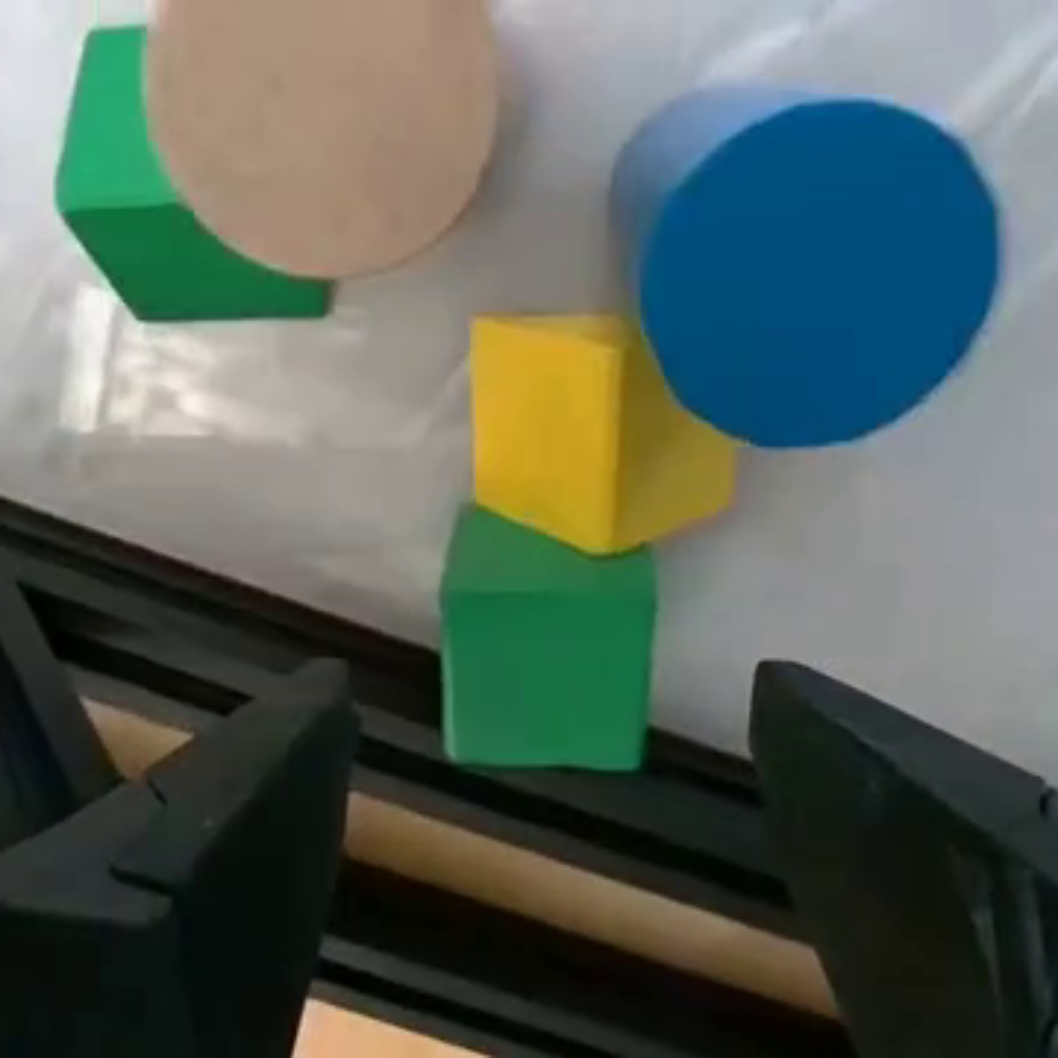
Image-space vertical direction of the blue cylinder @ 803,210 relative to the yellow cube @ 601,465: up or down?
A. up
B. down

A

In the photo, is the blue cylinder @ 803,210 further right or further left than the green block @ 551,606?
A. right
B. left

A

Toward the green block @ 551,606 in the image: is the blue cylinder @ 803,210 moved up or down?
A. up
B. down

B

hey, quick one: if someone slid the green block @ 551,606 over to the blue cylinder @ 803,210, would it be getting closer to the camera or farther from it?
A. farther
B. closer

B

